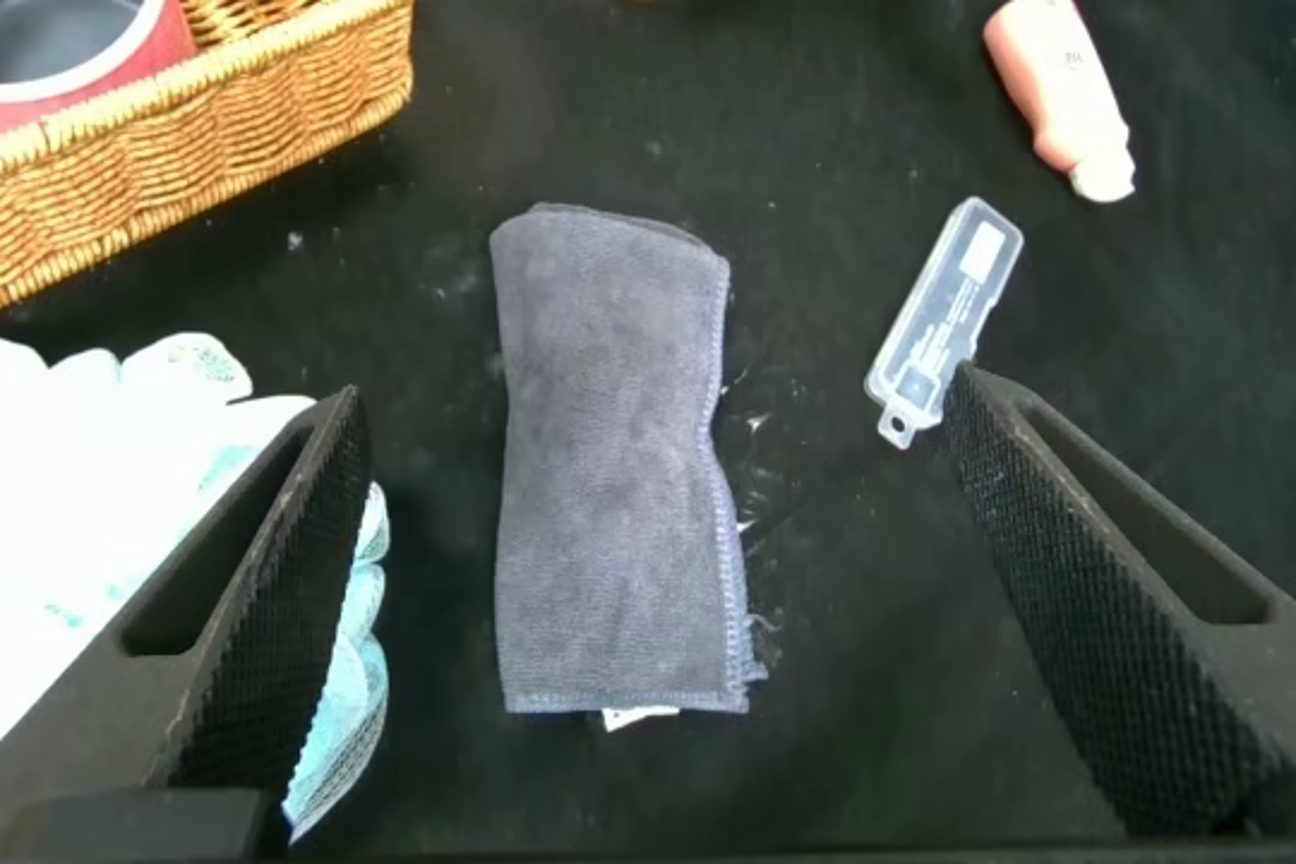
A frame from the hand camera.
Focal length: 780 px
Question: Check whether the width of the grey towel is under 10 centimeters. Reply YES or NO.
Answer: YES

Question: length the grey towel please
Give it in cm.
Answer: 17.2 centimeters or so.

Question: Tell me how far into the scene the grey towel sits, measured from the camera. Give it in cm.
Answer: Maybe 26.2 centimeters.

